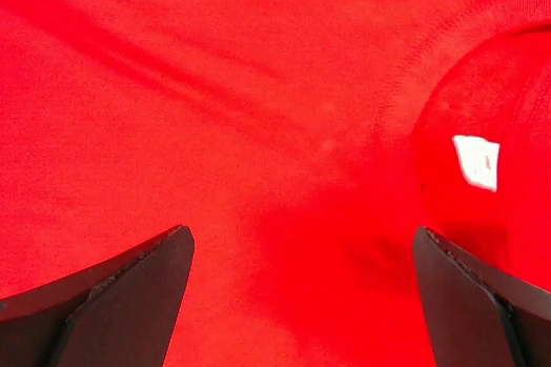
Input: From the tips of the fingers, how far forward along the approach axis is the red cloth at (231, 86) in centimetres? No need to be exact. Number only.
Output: 13
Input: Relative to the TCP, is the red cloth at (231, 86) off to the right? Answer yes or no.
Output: No
